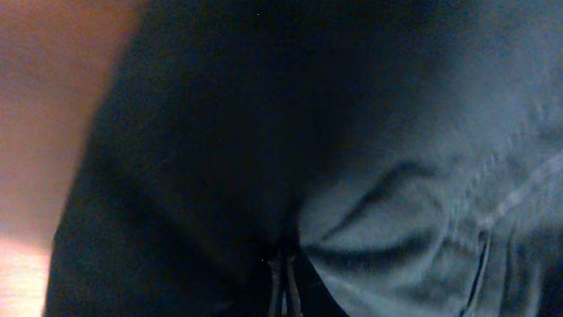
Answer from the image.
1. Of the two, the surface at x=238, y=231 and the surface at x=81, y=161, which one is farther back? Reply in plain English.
Checking the surface at x=238, y=231 against the surface at x=81, y=161, the farther from the camera turns out to be the surface at x=238, y=231.
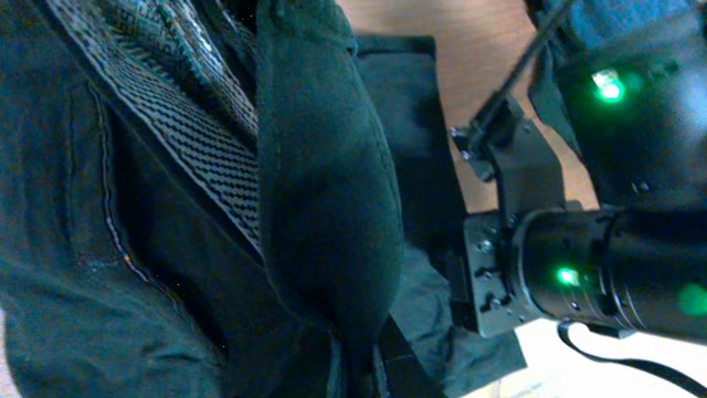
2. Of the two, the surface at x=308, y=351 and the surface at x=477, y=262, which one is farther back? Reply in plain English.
Checking the surface at x=308, y=351 against the surface at x=477, y=262, the farther from the camera turns out to be the surface at x=477, y=262.
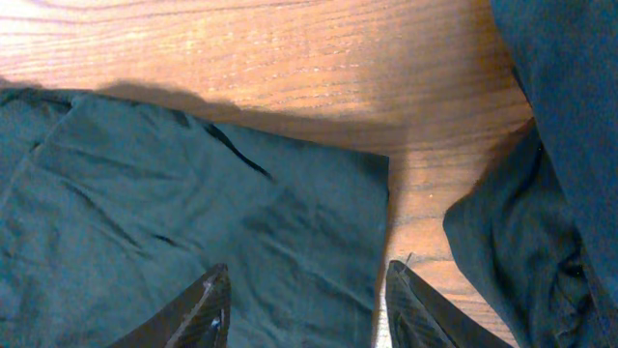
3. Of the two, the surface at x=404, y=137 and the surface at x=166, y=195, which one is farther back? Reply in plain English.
Checking the surface at x=404, y=137 against the surface at x=166, y=195, the farther from the camera turns out to be the surface at x=166, y=195.
